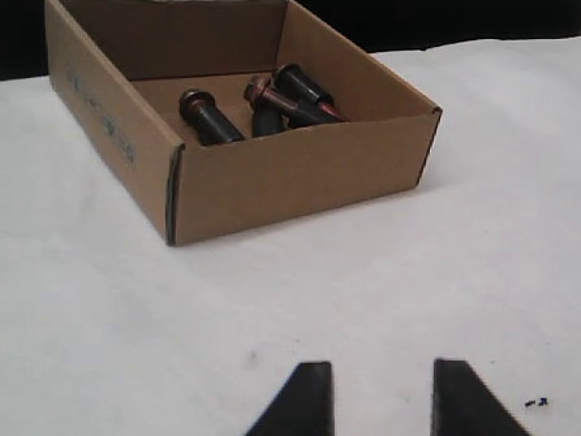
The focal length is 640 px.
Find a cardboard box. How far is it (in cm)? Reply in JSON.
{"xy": [127, 55], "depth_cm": 37.3}
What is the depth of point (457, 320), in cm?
28.5
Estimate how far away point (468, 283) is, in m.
0.31
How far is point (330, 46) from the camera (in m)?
0.39
